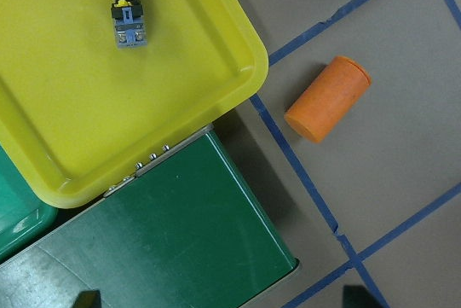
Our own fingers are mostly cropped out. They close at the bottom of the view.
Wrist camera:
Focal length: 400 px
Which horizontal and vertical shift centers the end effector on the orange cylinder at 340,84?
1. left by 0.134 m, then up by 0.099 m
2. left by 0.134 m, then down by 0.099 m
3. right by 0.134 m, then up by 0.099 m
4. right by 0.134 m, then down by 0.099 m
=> 3. right by 0.134 m, then up by 0.099 m
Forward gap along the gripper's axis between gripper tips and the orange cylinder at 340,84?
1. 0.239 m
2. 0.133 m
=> 1. 0.239 m
